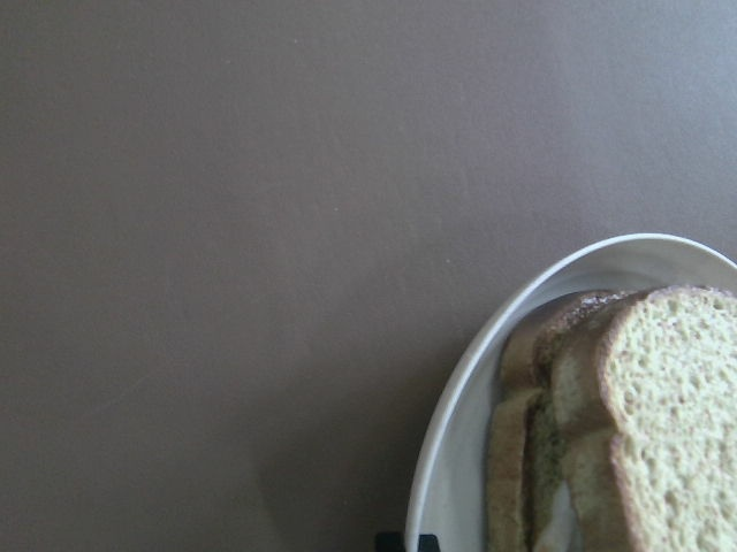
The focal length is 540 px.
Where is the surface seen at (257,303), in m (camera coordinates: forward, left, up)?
(0.186, 0.039, -0.008)

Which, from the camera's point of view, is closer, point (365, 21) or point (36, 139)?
point (36, 139)

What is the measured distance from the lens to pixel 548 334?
6.48 inches

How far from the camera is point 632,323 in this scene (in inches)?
6.25

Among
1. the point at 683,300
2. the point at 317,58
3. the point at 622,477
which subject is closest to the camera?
the point at 622,477

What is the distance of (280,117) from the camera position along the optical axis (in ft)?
0.626

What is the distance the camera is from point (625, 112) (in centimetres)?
22.4

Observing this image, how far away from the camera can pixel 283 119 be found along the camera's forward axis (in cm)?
19.1

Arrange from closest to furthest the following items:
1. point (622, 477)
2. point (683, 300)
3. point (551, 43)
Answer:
point (622, 477)
point (683, 300)
point (551, 43)

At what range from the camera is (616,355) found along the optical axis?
0.154 meters

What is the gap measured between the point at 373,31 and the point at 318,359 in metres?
0.123

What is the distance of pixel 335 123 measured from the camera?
0.195 m

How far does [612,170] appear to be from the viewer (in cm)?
22.1

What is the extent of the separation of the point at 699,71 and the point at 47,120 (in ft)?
0.852

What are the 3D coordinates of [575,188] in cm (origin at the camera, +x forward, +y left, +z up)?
(21.6, -8.3, 3.7)

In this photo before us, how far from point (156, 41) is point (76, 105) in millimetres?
34

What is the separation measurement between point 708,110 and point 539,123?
0.276 ft

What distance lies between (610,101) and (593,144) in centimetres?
2.1

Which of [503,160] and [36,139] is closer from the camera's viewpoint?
[36,139]

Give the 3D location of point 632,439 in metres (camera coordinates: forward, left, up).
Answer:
(0.150, -0.074, -0.045)

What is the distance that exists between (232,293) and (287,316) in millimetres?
20

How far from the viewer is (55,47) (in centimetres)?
17.5
